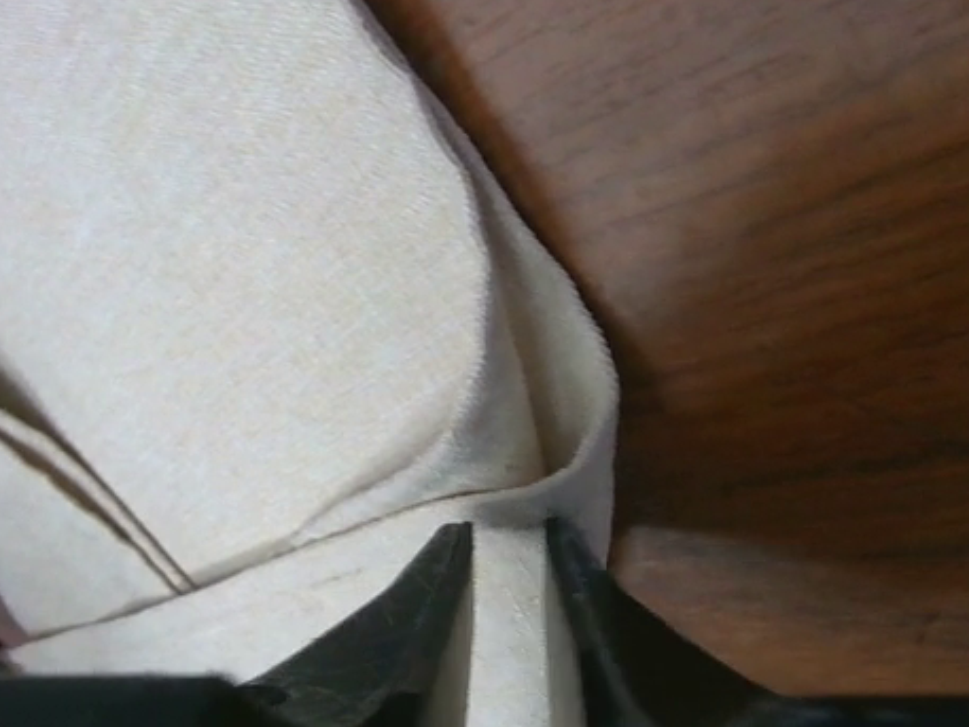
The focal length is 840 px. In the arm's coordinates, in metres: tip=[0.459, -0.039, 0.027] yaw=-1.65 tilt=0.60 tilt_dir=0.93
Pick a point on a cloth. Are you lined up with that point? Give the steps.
Cloth: at (191, 304)
Going straight down, the gripper lands at: (525, 518)
Gap right in the image ≈ -0.085 m
Gap up in the image ≈ 0.022 m
Image right, in the arm's axes = (cos(yaw), sin(yaw)) = (cos(-1.65), sin(-1.65)) = (-0.079, -0.997)
Image up, in the arm's axes = (-sin(yaw), cos(yaw)) = (0.997, -0.079)
Move = gap right * image right + gap up * image up = -0.085 * (-0.079, -0.997) + 0.022 * (0.997, -0.079) = (0.029, 0.083) m
Goal = tip + move = (0.459, -0.039) + (0.029, 0.083) = (0.488, 0.044) m
Length of the move = sqrt(0.029^2 + 0.083^2) = 0.088 m
Lined up (within 0.02 m)? 0.088 >= 0.02, so no
